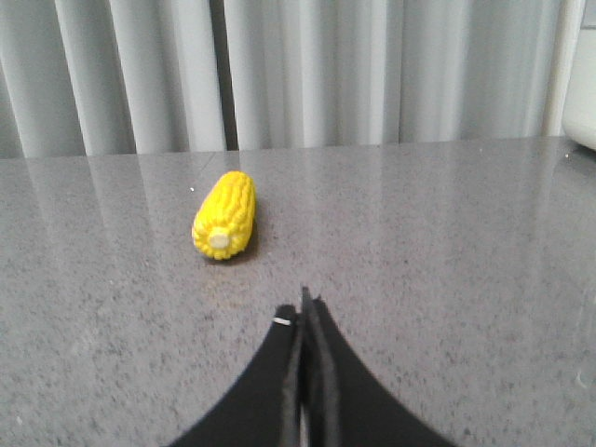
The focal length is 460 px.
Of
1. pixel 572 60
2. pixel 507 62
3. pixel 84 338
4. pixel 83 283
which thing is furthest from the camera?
pixel 507 62

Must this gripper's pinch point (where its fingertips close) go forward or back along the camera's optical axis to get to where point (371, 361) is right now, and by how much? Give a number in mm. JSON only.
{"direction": "forward", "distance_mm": 154}

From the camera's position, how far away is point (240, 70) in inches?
29.10

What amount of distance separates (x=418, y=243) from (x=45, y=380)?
0.992ft

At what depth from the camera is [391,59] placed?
71.6 centimetres

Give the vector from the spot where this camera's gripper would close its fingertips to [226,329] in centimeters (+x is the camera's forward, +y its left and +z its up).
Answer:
(19.0, 4.9, -4.6)

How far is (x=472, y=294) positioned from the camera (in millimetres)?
331

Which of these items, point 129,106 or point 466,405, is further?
point 129,106

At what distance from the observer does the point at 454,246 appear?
40.4 cm

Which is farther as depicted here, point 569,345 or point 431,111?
point 431,111

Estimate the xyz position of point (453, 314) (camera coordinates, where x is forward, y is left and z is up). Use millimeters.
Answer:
(310, -106, -68)

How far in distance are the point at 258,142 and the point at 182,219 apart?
32.5 cm

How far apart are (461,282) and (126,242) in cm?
30.5

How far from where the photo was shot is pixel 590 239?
1.318ft

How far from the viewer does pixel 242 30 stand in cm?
71.7

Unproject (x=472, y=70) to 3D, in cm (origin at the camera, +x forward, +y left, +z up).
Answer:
(73.5, -28.2, 22.7)

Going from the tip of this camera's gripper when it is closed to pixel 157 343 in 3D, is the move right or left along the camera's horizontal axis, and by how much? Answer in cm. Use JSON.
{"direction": "left", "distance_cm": 9.1}

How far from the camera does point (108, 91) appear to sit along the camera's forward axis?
2.519 ft

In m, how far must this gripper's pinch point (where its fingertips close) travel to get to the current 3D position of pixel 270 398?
0.044

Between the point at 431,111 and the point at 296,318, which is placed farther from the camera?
the point at 431,111

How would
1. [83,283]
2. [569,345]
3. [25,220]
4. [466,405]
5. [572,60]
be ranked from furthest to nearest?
[572,60] → [25,220] → [83,283] → [569,345] → [466,405]

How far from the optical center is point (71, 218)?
1.677 feet

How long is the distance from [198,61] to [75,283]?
0.467 meters

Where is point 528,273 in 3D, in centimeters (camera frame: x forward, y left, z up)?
(35.5, -17.9, -4.7)

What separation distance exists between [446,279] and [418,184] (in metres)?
0.235

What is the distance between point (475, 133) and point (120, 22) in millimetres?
599

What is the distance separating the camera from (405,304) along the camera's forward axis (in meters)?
0.324
